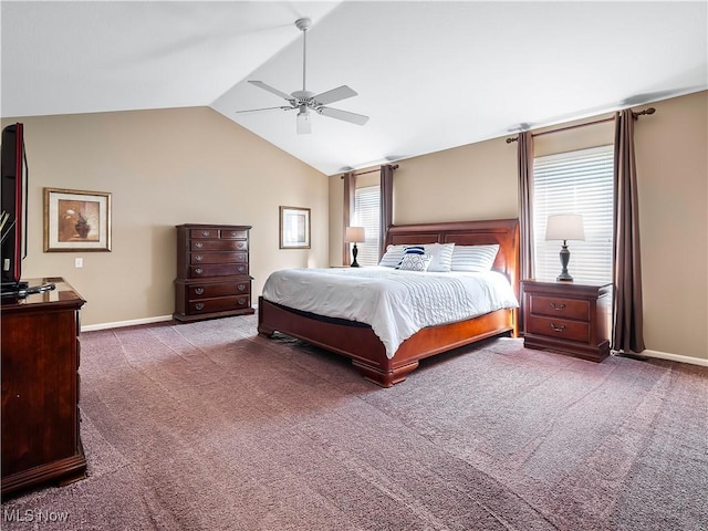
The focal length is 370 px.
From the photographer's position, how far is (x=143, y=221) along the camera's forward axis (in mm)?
5289

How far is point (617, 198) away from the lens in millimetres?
3816

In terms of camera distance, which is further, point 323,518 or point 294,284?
point 294,284

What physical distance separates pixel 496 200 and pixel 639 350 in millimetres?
2313

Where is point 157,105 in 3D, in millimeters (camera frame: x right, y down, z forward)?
(-2661, -2166, 5074)

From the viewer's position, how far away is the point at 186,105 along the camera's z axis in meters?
5.48

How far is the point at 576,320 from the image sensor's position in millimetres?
3730

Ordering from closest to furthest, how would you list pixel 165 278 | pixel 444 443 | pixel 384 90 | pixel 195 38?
pixel 444 443, pixel 195 38, pixel 384 90, pixel 165 278

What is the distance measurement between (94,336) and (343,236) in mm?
4280

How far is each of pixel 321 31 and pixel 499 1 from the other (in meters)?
1.66

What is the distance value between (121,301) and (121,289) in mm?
166

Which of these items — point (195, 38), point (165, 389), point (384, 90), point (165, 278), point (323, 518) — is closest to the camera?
point (323, 518)

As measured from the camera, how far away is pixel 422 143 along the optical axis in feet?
18.1

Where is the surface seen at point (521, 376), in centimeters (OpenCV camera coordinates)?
(143, 95, 320)

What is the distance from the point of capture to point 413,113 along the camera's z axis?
4816 millimetres

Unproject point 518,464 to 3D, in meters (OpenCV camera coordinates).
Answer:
(0.84, 1.02, 1.92)

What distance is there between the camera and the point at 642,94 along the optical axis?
362 centimetres

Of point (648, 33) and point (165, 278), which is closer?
point (648, 33)

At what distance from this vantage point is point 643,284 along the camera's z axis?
12.4 ft

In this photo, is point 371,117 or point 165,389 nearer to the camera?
point 165,389

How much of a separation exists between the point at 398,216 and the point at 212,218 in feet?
9.90

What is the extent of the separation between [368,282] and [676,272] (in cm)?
299

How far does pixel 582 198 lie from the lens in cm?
422
